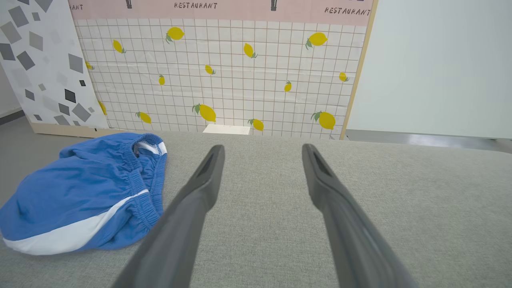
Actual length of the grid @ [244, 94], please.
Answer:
Along its longest axis, the grid @ [244, 94] measures 49.3in.
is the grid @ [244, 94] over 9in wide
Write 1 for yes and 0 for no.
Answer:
1
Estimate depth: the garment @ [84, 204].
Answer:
The z-distance from the camera to the garment @ [84, 204] is 8.8in.
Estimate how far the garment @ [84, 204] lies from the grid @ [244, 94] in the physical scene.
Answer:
The distance from the grid @ [244, 94] to the garment @ [84, 204] is 30.4in.
